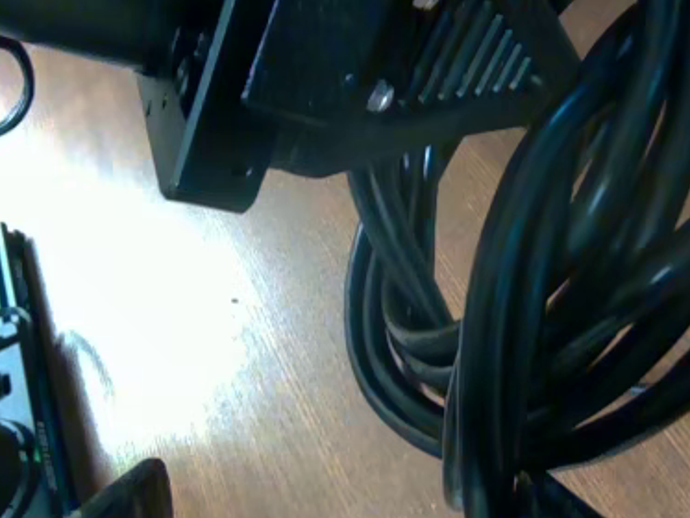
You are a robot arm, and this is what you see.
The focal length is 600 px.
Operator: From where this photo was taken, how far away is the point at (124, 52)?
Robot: 9.7cm
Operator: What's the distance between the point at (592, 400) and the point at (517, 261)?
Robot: 2.9cm
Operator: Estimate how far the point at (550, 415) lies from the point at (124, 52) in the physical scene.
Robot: 9.3cm
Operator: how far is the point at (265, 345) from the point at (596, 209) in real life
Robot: 28.1cm
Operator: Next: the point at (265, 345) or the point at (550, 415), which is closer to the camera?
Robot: The point at (550, 415)
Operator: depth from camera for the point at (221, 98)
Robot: 8.3cm
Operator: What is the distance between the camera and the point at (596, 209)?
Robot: 9.4cm
